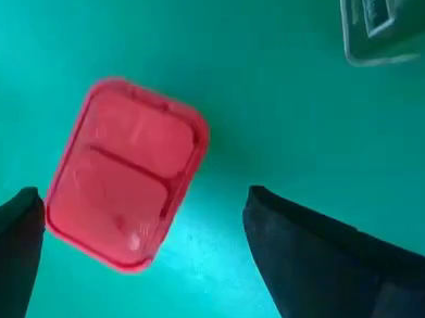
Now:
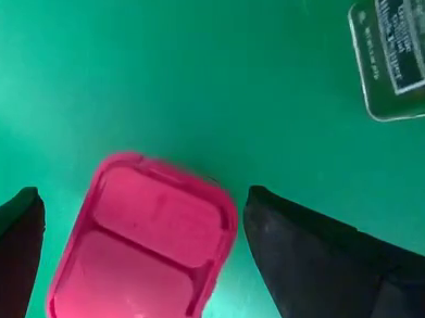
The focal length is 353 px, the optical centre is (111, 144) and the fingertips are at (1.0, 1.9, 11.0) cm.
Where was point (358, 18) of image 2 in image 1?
out of view
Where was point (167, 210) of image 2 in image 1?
[146, 127]
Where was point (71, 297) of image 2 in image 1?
[64, 204]
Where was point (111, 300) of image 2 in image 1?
[97, 205]
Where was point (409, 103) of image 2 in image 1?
[378, 44]
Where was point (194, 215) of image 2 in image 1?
[169, 132]
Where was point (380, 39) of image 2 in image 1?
out of view
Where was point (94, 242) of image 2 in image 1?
[84, 156]
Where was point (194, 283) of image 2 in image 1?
[167, 191]
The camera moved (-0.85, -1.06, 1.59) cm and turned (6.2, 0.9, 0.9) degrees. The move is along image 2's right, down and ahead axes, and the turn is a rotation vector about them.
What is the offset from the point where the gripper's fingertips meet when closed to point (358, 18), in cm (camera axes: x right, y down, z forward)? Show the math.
Same point in image 1: out of view, so can't triangulate
Depth by eye ≈ 16.5 cm
Right of the camera ≈ 11.7 cm
Down from the camera ≈ -5.9 cm
From the fingertips = (right, down, depth) - fingertips = (11.7, -5.9, 16.5) - (1.0, 1.9, 11.0) = (10.7, -7.8, 5.5) cm
Between the fingers? no
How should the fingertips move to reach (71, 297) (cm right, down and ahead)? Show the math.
Same point in image 1: (64, 204)
Lens distortion: small
Corrected for the turn = (64, 204) rotated by (-6.2, -0.9, -0.9) degrees = (58, 245)
Disparity in y = 245 - 297 = -52 px
Pixels from centre = 245 - 144 = 101 px
Depth = (focal length · move down - pixels from centre · move ahead) / disparity = (353 · (-1.06) - 101 · 1.59) / (-52) = (-374.18 - 160.59) / (-52) = -534.77 / (-52) = 10.3 cm
Right of the camera = (x - centre x) · depth / focal length = (71 - 111) · 10.3 / 353 = -1.2 cm
Down from the camera = (y - centre y) · depth / focal length = (297 - 144) · 10.3 / 353 = 4.5 cm
From the fingertips = (right, down, depth) - fingertips = (-1.2, 4.5, 10.3) - (1.0, 1.9, 11.0) = (-2.2, 2.6, -0.7) cm
Between the fingers? no
